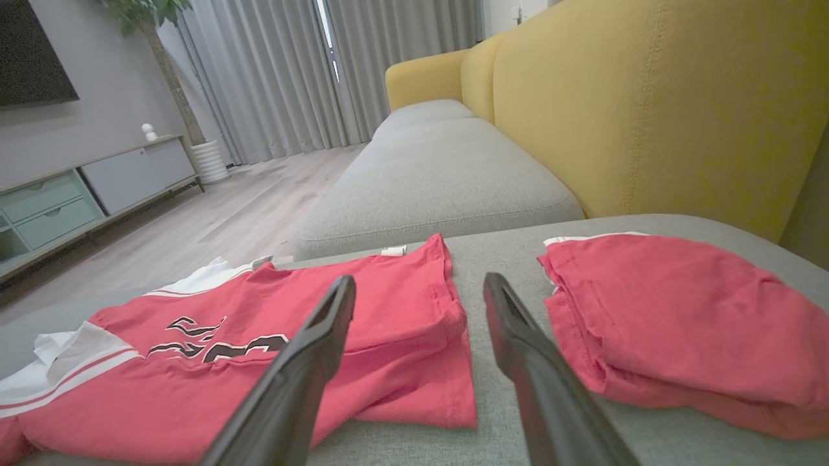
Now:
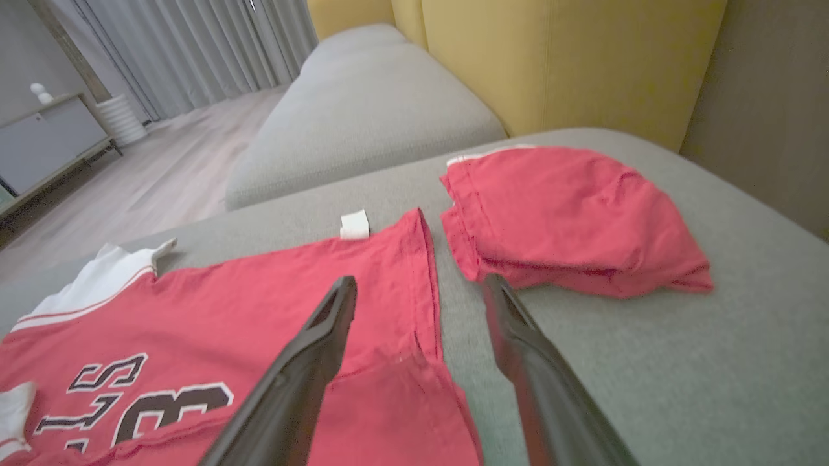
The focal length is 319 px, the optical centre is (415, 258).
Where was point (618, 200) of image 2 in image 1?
[760, 310]
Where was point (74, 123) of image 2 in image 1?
[170, 160]
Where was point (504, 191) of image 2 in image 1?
[622, 284]
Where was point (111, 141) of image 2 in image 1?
[197, 178]
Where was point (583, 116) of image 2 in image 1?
[674, 202]
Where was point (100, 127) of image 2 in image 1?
[190, 166]
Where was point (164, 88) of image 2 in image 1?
[251, 139]
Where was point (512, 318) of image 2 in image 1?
on the gripper
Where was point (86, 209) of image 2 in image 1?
[163, 235]
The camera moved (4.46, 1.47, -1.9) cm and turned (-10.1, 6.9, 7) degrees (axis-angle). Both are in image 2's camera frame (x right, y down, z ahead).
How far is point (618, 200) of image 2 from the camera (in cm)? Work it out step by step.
Match in image 1: (760, 310)
Lens distortion: too large to triangulate
Depth ≈ 24.3 cm
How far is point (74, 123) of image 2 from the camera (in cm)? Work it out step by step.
Match in image 1: (170, 160)
Lens distortion: too large to triangulate
Depth ≈ 203.5 cm
